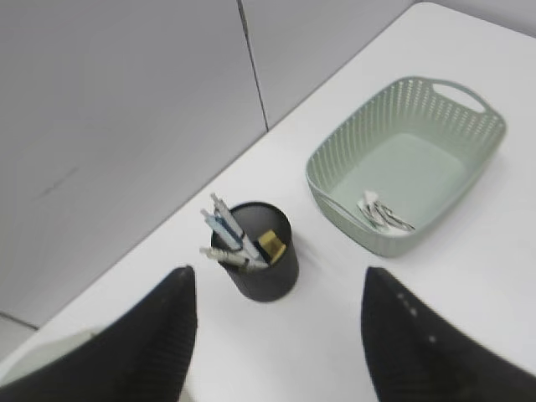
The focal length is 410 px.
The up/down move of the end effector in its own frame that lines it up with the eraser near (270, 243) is 0.137 m down.
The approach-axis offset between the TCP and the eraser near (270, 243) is 0.276 m.
